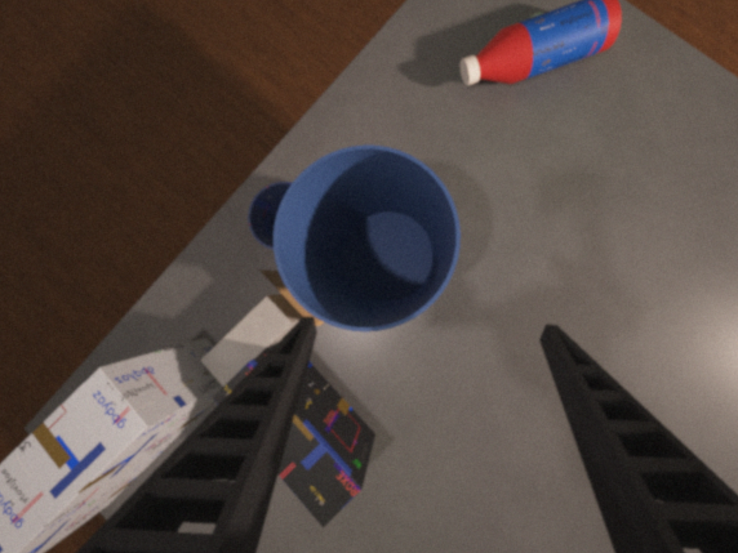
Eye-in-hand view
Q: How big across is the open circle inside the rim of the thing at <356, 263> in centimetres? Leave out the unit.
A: 12.4
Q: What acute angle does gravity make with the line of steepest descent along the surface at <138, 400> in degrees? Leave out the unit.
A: 0
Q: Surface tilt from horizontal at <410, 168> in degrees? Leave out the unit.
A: 89
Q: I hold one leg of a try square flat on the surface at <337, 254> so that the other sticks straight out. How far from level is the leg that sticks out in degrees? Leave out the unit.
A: 3
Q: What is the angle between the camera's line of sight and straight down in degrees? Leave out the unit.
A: 8
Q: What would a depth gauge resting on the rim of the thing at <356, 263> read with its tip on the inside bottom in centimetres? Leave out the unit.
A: 18.2
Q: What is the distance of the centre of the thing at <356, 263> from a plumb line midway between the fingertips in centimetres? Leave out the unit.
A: 6.3
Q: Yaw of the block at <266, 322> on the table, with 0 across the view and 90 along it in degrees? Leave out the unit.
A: 44
